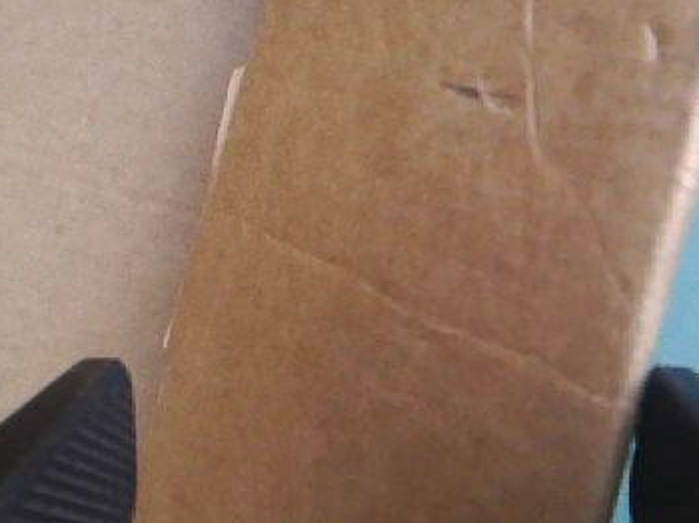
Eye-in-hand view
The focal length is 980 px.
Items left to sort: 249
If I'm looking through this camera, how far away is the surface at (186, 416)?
7.7 inches

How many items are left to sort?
There are 249 items left to sort.

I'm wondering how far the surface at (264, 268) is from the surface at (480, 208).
2.2 inches

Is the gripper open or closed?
It is open.

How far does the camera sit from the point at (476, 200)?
5.3 inches

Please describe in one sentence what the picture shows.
The picture shows a close view of creased and scuffed brown cardboard, with dark gripper fingers at the lower left and right edges and a strip of blue at the right.

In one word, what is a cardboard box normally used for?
Packaging

